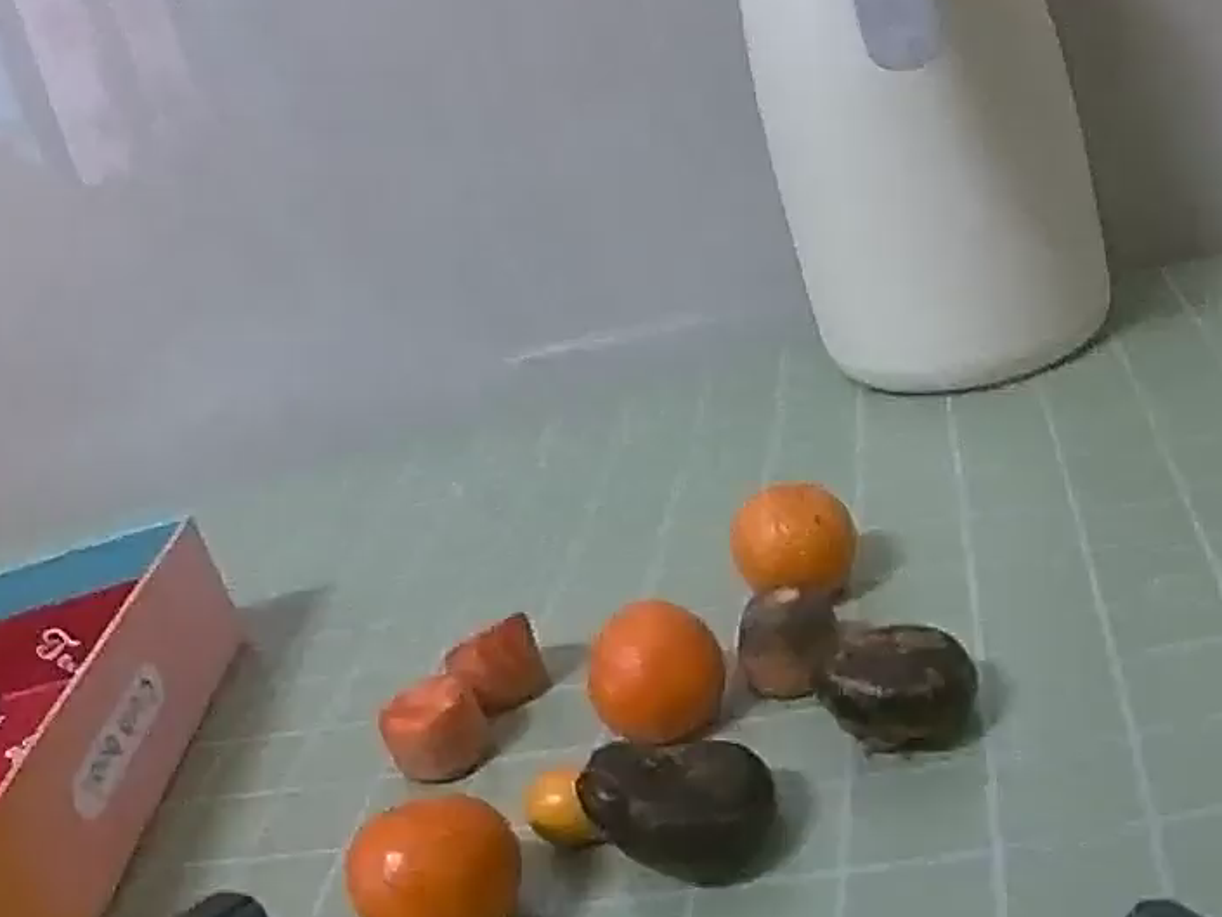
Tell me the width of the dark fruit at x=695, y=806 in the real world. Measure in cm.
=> roughly 3.1 cm
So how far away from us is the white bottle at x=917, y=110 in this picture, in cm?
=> roughly 44.1 cm
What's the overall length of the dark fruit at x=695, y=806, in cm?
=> roughly 4.4 cm
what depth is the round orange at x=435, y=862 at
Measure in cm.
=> roughly 28.6 cm
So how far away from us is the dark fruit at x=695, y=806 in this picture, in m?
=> roughly 0.290 m
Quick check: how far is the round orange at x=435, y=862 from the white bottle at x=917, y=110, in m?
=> roughly 0.317 m
